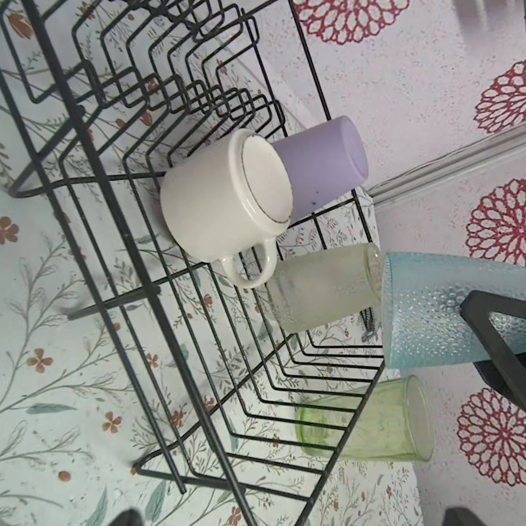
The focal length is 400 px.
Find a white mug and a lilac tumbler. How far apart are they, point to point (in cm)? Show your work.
White mug: pixel (224, 192), depth ≈ 29.5 cm
Lilac tumbler: pixel (322, 155), depth ≈ 36.4 cm
Offset across the image ≈ 9.2 cm
Depth offset = 36.4 - 29.5 = 6.9 cm
Straight-line distance = sqrt(offset across the image^2 + depth offset^2) = sqrt(9.2^2 + 6.9^2) = 11.5 cm
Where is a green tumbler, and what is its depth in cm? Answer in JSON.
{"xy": [393, 434], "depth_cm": 39.2}
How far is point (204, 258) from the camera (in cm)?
34.8
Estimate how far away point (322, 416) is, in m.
0.45
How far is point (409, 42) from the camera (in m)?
0.60
